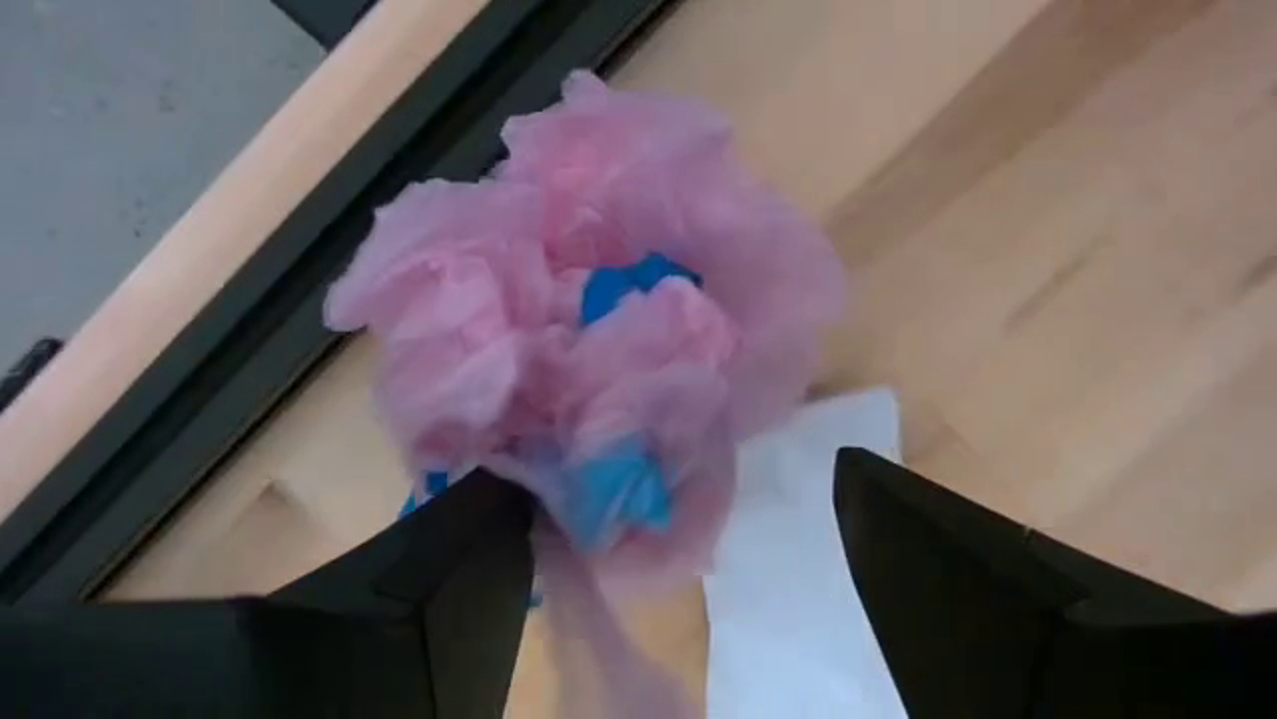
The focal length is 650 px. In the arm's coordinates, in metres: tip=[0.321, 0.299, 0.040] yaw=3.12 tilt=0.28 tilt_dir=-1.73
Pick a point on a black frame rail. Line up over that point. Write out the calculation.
Black frame rail: at (302, 340)
Spot straight below the gripper: (703, 479)
Error right in the image ≈ -0.079 m
Error up in the image ≈ 0.023 m
Image right, in the arm's axes = (cos(yaw), sin(yaw)) = (cos(3.12), sin(3.12)) = (-1.000, 0.022)
Image up, in the arm's axes = (-sin(yaw), cos(yaw)) = (-0.022, -1.000)
Move = error right × image right + error up × image up = -0.079 × (-1.000, 0.022) + 0.023 × (-0.022, -1.000) = (0.078, -0.025) m
Goal = tip + move = (0.321, 0.299) + (0.078, -0.025) = (0.399, 0.274) m
Distance to move = √(0.078² + (-0.025)²) = 0.082 m
Lined up before the move (within 0.02 m)? 0.082 ≥ 0.02, so no
